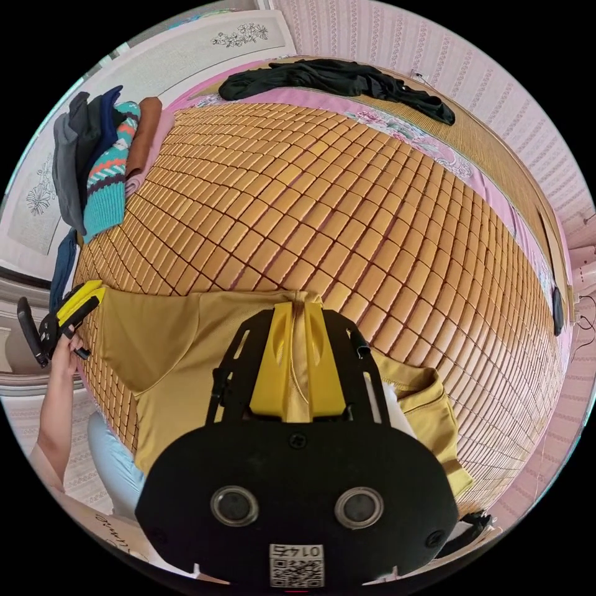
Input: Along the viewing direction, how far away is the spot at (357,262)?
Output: Roughly 184 mm.
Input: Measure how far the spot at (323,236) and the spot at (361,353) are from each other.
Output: Roughly 150 mm.
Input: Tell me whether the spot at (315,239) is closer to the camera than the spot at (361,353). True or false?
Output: False.
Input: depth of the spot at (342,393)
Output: Roughly 63 mm.
